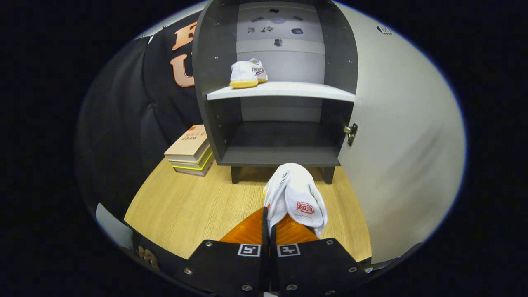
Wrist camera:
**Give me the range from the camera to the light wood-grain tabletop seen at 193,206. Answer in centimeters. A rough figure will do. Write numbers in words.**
Thirty-five centimetres

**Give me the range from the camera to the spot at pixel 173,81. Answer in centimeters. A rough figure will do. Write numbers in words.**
Fifty-six centimetres

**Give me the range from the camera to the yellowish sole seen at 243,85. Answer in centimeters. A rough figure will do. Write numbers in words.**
Twenty-four centimetres

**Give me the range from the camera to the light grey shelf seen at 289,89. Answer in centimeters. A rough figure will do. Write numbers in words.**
Twenty-two centimetres

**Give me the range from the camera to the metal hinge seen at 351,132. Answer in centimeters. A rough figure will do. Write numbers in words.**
Twenty-six centimetres

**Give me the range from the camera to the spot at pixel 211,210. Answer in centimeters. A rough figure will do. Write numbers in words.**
Thirty-four centimetres

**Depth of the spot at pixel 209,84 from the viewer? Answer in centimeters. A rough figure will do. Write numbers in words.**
Twenty-four centimetres

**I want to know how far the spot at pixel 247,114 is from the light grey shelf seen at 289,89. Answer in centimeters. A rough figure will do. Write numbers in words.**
Thirty-eight centimetres

